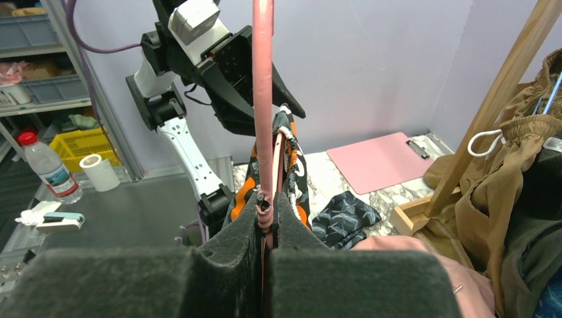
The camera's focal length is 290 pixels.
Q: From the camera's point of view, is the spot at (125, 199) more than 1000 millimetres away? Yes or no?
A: No
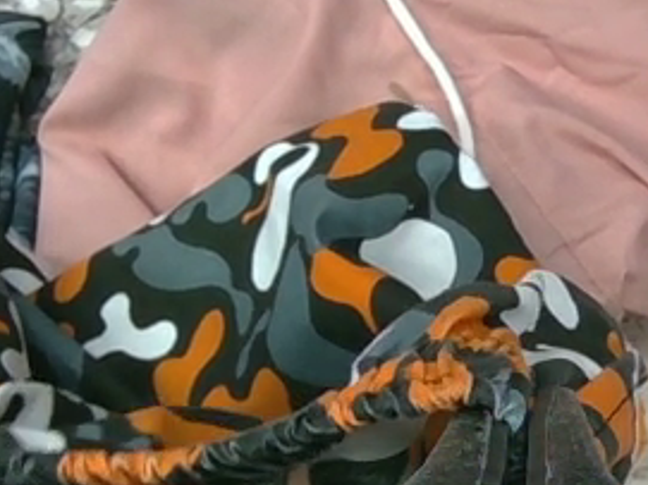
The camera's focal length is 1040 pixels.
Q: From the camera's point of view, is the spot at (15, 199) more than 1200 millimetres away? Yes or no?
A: No
